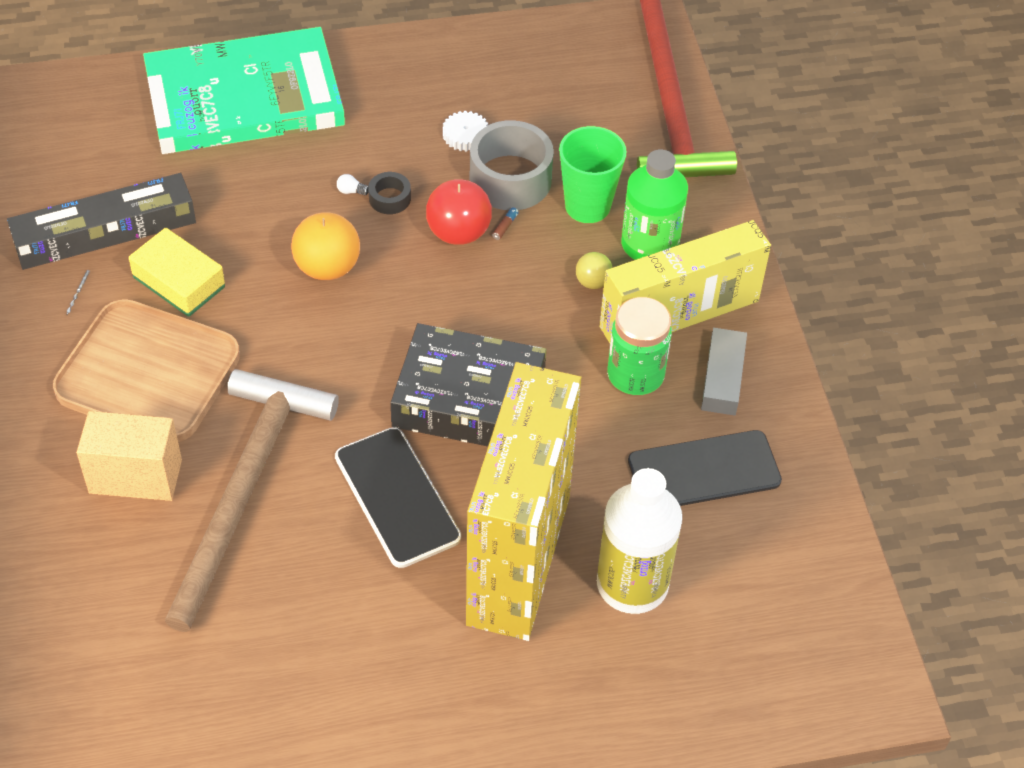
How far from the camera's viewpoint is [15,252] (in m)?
1.93

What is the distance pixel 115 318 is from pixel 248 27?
1.50 m

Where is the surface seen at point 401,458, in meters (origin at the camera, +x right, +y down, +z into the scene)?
(-0.110, 0.074, 1.773)

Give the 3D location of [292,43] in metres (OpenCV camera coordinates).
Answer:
(-0.260, -0.404, 2.104)

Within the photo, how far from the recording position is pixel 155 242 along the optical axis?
74.69 inches

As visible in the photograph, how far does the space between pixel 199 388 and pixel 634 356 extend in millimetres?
447

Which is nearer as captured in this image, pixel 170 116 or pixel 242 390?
pixel 242 390

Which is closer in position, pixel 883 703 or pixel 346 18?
pixel 883 703

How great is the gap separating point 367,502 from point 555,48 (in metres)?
0.69

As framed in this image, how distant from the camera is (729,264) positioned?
1.83 m

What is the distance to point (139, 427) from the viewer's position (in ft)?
5.60

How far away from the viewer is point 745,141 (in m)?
3.11

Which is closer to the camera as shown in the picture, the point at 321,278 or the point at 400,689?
the point at 400,689

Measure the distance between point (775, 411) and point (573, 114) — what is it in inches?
18.45

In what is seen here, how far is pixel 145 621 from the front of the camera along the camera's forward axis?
65.56 inches

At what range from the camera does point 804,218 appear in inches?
118.44

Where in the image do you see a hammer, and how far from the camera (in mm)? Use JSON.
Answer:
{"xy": [676, 104], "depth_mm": 2056}

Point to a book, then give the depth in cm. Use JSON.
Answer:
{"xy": [243, 90], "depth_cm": 205.5}

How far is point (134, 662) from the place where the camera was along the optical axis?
163.9 cm
